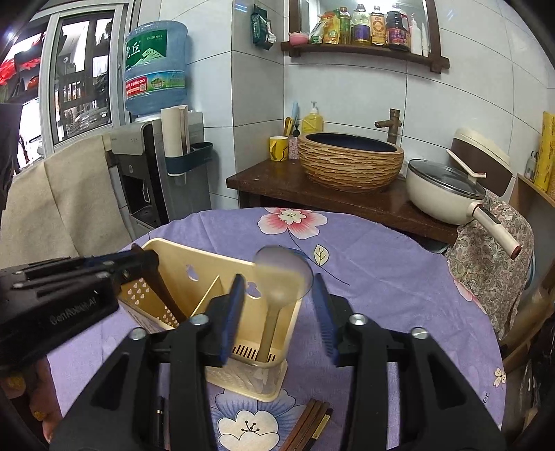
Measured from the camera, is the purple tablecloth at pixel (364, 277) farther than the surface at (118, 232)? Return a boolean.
False
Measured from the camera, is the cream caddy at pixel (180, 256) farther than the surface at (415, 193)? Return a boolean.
False
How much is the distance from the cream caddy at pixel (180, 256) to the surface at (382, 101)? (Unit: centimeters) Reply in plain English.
The direct distance between the cream caddy at pixel (180, 256) and the surface at (382, 101) works out to 97.5 centimeters.
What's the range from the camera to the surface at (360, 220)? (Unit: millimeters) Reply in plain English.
Seen from the camera, the surface at (360, 220) lies at a depth of 489 millimeters.
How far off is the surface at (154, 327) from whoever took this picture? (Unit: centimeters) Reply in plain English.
The z-distance from the camera to the surface at (154, 327) is 11.6 centimeters.
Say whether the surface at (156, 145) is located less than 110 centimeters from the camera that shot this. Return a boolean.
True
